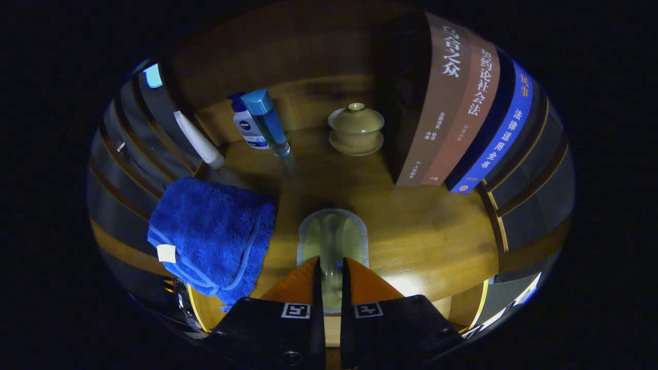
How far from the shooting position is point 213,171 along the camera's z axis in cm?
27.7

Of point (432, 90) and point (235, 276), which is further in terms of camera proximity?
point (235, 276)

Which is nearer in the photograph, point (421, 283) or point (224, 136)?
point (421, 283)

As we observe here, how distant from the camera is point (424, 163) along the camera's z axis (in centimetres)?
16.7

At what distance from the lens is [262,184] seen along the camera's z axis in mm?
244

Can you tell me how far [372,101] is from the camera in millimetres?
242

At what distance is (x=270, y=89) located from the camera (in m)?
0.214

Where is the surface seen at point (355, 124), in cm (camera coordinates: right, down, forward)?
(3.1, -10.1, 20.2)

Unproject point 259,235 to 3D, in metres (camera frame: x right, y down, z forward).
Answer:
(-0.088, 0.060, 0.183)

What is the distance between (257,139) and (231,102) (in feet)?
0.342

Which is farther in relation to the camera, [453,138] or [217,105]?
[217,105]

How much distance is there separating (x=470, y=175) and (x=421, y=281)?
15.8cm

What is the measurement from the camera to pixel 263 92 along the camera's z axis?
0.165 m

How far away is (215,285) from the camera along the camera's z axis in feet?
0.382

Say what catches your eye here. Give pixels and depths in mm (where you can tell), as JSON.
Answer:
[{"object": "folded blue towel", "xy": [213, 233], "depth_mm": 141}, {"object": "clear blue bottle", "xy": [268, 122]}, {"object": "white bottle", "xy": [248, 128], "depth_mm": 244}, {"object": "white tube", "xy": [198, 140], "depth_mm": 218}, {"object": "wooden countertop", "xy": [421, 242], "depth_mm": 173}, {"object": "olive lidded tea bowl", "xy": [356, 128], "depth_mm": 202}]

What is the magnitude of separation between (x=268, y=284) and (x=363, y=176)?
20.7 cm

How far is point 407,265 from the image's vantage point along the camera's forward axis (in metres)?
0.160

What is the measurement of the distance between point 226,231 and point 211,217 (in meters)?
0.029
